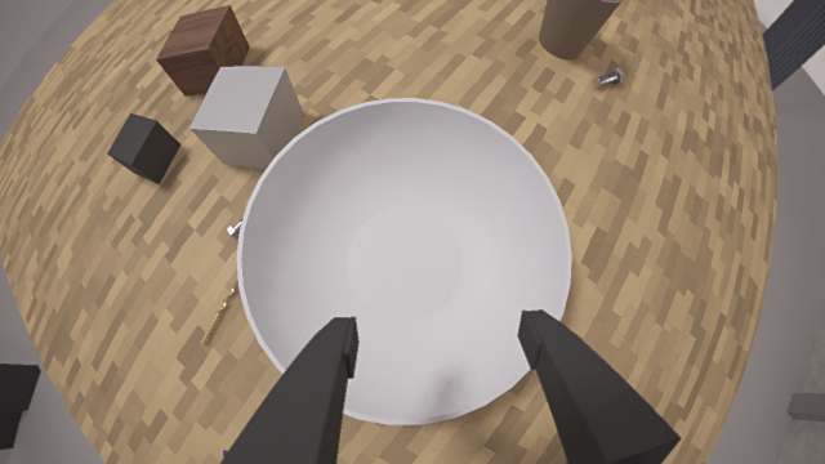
**Question:** Is the bowl at <405, 254> on the gripper's line, within 5.1 centimetres?
**Answer:** Yes.

**Question:** Operator check: the drill bit at <218, 315> left or right of TCP?
**Answer:** Left.

**Question:** What vertical offset, in the gripper frame, lies between the block at <203, 49> and the gripper's approach axis? A rough figure will do. Write numbers in words.
**Answer:** Up: thirteen centimetres.

**Question:** How far sideways must you move the gripper to be aligned with the bolt at <610, 79>? A rough figure will do. Write numbers in words.
**Answer:** Right: nineteen centimetres.

**Question:** What is the separation between the fingertips and the cup at <572, 25>? A rough figure will do. Write numbers in words.
**Answer:** Twenty-eight centimetres.

**Question:** how much distance between gripper fingers and the bolt at <235, 230>
A rough figure will do. Write numbers in words.
**Answer:** Eighteen centimetres.

